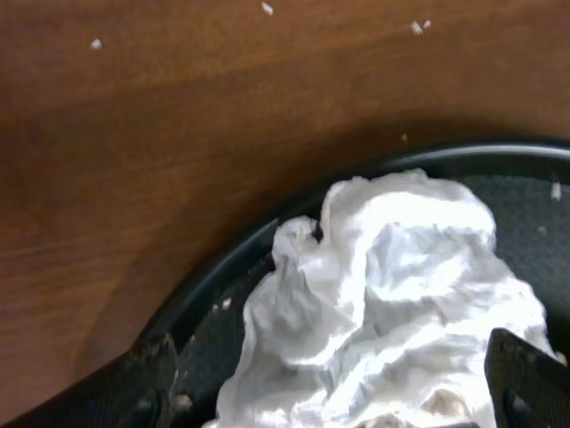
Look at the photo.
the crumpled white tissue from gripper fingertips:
5 cm
